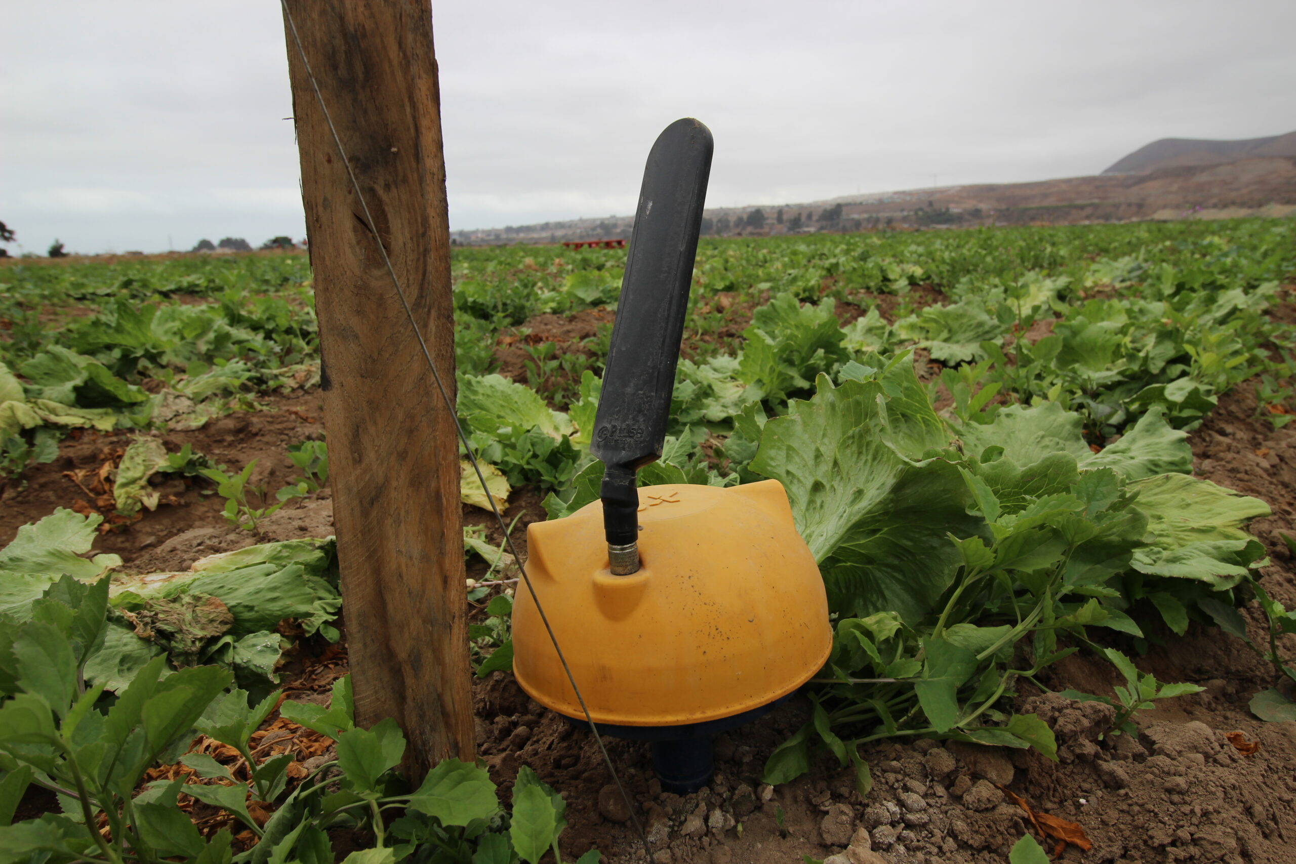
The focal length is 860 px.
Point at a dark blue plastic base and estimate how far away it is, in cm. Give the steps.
Pixel: (683, 745)
Edge pixels: (574, 724), (790, 696)
Size in pixels = √((790 - 574)² + (724 - 696)²) = 218 px
Real size ≈ 12.7 cm
Distance from the camera = focal length · real size / size in pixels = 860 · 12.7 / 218 = 50.1 cm
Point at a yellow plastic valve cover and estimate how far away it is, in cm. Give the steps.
Pixel: (674, 610)
Edge pixels: (514, 639), (822, 582)
Size in pixels = √((822 - 514)² + (639 - 582)²) = 313 px
Real size ≈ 15.8 cm
Distance from the camera = focal length · real size / size in pixels = 860 · 15.8 / 313 = 43.4 cm
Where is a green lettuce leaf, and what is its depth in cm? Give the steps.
Pixel: (866, 500)
Edge pixels: (804, 402), (933, 604)
Size in pixels = √((933 - 804)² + (604 - 402)²) = 240 px
Real size ≈ 16.2 cm
Distance from the camera = focal length · real size / size in pixels = 860 · 16.2 / 240 = 58.0 cm
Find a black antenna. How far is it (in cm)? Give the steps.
Pixel: (648, 328)
Edge pixels: (613, 573), (687, 118)
Size in pixels = √((687 - 613)² + (573 - 118)²) = 461 px
Real size ≈ 22.0 cm
Distance from the camera = focal length · real size / size in pixels = 860 · 22.0 / 461 = 41.0 cm
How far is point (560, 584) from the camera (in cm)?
44.3
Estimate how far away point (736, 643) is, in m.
0.425
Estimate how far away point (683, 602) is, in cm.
42.5
